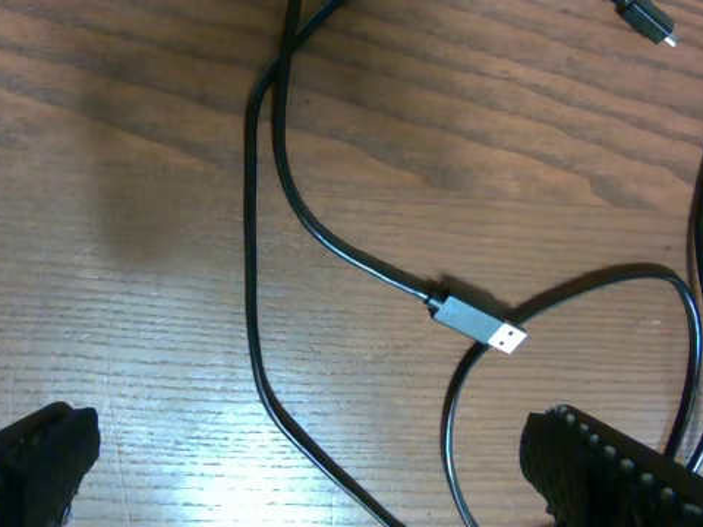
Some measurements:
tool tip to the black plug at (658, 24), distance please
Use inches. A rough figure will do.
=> 9
